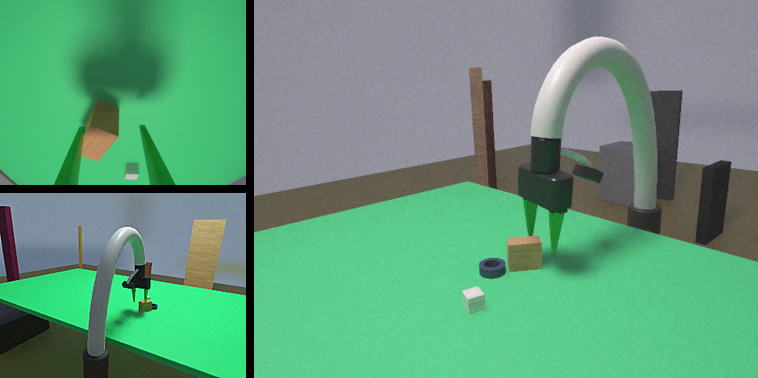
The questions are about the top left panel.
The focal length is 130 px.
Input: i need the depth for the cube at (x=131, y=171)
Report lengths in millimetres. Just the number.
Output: 261
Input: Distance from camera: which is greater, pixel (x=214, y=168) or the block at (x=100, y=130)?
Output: pixel (x=214, y=168)
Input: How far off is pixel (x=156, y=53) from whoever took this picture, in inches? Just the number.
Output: 6
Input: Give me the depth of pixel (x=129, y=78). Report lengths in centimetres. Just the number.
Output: 18
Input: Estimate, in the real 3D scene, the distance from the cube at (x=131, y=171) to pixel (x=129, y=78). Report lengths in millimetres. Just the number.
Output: 214
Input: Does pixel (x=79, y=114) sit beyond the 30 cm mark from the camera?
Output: Nope
